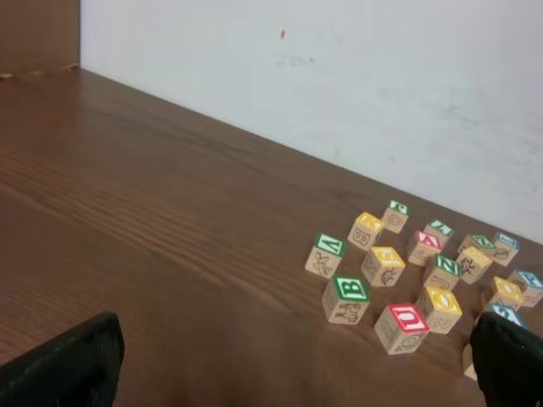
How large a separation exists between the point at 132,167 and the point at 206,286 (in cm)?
20.2

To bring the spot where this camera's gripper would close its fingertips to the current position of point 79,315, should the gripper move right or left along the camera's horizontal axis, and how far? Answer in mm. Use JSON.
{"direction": "left", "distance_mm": 141}

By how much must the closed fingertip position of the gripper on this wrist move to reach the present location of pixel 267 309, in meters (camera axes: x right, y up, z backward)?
(-0.008, -0.057, -0.222)

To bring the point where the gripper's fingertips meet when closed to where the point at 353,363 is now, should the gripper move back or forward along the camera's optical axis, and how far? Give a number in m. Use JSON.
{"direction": "forward", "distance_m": 0.197}

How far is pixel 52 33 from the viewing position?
0.61 m

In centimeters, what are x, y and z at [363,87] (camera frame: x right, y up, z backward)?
(14.2, 17.8, -55.7)

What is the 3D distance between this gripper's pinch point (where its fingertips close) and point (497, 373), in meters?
0.05

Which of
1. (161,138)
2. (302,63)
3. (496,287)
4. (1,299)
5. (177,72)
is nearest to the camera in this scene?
(1,299)

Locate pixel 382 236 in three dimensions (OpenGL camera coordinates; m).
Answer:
(0.144, -0.043, -0.465)

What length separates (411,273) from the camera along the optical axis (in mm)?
414

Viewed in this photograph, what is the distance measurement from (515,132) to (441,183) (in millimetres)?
128

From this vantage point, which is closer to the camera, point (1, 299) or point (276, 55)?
point (1, 299)

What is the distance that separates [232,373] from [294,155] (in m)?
0.41

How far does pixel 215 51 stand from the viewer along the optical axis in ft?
1.98

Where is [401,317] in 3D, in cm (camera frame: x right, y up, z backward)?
(11.1, -9.7, -30.6)

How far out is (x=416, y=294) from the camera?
384 mm

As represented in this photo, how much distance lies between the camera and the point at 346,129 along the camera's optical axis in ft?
1.95

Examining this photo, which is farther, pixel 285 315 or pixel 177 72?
pixel 177 72

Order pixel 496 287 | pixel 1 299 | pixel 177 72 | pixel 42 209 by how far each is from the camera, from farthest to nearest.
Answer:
pixel 177 72
pixel 496 287
pixel 42 209
pixel 1 299

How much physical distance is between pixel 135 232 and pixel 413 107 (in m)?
0.43

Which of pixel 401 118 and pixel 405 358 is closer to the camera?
pixel 405 358

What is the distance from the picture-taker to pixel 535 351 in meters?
0.07

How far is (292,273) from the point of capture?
364mm

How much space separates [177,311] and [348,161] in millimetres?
412

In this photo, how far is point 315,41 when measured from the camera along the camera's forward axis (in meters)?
0.55

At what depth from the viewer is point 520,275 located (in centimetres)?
41.4

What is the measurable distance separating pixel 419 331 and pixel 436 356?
4.4cm
